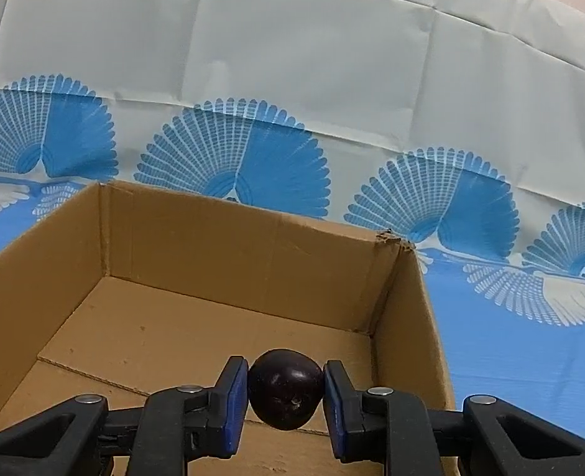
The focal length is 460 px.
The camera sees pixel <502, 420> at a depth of 80 millimeters.
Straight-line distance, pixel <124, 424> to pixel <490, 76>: 668 millimeters.
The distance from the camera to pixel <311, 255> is 394 millimeters.
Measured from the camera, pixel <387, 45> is 594 millimeters away.
